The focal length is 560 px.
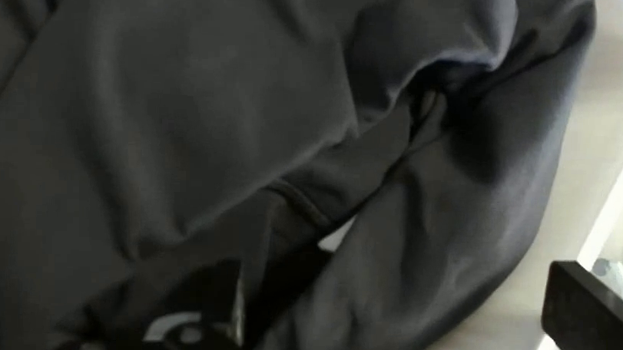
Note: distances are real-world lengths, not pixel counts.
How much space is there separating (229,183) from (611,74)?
0.171 meters

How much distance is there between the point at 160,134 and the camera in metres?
0.139

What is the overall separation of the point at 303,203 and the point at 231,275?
3.2 centimetres

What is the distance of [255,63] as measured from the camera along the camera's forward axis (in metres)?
0.150

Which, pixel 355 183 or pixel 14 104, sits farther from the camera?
pixel 355 183

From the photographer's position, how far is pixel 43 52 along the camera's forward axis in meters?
0.138

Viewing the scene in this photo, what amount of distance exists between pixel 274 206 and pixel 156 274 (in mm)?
37

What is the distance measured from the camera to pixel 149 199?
0.450ft

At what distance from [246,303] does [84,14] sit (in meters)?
0.087

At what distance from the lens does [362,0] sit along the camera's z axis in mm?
163

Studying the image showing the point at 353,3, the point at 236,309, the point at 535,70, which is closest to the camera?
the point at 236,309

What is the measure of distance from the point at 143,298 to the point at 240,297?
0.027m

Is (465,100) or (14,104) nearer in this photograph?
(14,104)

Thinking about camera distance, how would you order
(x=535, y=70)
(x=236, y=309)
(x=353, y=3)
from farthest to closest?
(x=535, y=70) → (x=353, y=3) → (x=236, y=309)

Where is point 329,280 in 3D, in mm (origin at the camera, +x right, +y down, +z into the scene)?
(5, 29, 151)

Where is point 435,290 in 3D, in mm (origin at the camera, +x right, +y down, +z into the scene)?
(34, 32, 155)

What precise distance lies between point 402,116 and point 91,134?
91 millimetres

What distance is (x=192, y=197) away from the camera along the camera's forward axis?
141 mm

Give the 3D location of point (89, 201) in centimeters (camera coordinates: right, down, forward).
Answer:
(-5.4, 0.6, 13.5)

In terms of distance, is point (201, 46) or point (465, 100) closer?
point (201, 46)

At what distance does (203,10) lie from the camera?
14.8 cm

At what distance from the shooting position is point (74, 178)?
134 millimetres

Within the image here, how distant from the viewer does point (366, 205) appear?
16.6cm
